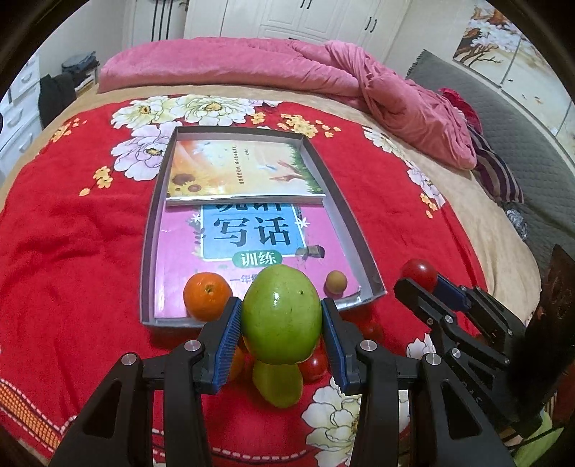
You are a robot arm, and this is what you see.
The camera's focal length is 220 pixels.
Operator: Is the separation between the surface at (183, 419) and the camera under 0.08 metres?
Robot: yep
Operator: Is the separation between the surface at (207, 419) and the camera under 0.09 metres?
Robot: nope
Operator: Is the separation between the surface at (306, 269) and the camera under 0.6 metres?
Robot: yep
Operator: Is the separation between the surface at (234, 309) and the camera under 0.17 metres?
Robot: yep
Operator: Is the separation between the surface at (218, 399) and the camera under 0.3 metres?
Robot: yep
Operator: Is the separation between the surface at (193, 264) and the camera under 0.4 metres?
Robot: yep
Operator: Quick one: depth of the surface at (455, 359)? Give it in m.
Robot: 0.080 metres
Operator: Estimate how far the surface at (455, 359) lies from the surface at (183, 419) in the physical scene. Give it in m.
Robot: 0.126 metres
